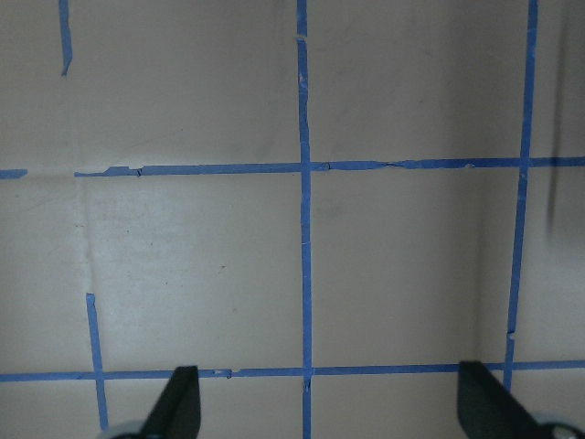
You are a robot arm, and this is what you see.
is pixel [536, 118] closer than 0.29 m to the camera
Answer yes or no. no
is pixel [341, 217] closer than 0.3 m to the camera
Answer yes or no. no
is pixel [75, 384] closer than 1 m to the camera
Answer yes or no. yes
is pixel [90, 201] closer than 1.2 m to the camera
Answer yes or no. yes
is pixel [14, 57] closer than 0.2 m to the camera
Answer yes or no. no
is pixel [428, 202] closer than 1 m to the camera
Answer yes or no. yes
